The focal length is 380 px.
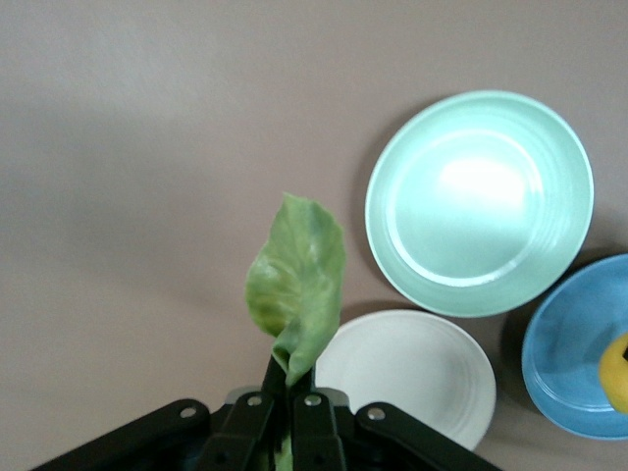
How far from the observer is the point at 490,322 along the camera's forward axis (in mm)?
379

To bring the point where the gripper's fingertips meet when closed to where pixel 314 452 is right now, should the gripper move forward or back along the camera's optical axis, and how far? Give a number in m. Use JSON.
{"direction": "back", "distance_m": 0.077}

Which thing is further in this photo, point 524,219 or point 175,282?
point 175,282

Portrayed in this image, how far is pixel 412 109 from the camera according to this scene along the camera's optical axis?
13.19 inches

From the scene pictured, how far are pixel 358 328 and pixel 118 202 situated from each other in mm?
259

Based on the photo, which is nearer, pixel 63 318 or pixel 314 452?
pixel 314 452

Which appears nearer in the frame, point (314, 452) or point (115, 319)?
point (314, 452)

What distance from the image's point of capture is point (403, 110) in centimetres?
33.5

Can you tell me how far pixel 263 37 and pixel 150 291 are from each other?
0.855 ft

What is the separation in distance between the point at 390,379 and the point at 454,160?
224 millimetres

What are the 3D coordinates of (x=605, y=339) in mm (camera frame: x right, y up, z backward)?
(285, -98, -372)

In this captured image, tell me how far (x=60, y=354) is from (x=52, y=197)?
166 millimetres

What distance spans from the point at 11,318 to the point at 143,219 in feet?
0.593

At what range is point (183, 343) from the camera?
1.280 ft

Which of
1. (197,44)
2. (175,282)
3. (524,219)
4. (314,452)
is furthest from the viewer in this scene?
(175,282)

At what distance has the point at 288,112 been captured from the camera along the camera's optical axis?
1.106 feet

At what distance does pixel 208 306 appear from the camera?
1.248ft

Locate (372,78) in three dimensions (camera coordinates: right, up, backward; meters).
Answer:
(0.048, 0.140, -0.330)

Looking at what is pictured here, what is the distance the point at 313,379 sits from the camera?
0.448 ft

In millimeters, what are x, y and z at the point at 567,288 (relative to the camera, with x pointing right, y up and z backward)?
(232, -46, -349)

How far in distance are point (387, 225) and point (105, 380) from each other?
336 millimetres

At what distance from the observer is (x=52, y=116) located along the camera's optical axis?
340 mm

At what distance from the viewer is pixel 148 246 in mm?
367

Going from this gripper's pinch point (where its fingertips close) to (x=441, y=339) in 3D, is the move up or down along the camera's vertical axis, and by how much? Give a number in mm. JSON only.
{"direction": "down", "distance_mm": 36}

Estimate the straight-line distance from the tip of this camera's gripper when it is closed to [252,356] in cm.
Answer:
24.2

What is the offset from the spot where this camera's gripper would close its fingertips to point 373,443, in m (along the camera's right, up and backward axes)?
(0.026, 0.005, 0.059)

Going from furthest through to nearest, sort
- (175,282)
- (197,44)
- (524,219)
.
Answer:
(175,282), (524,219), (197,44)
